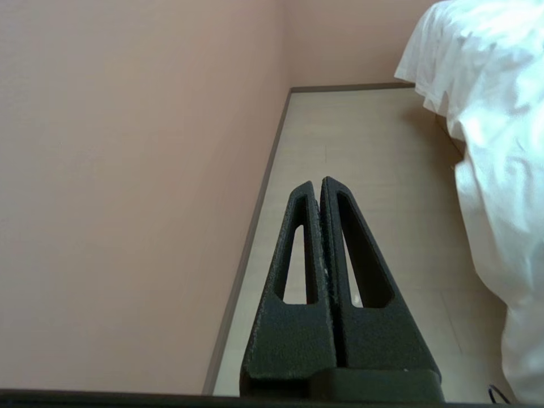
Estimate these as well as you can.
Prompt: Does pixel [213, 147] lie farther from the camera than pixel [277, 75]? Return JSON.
Response: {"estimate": false}

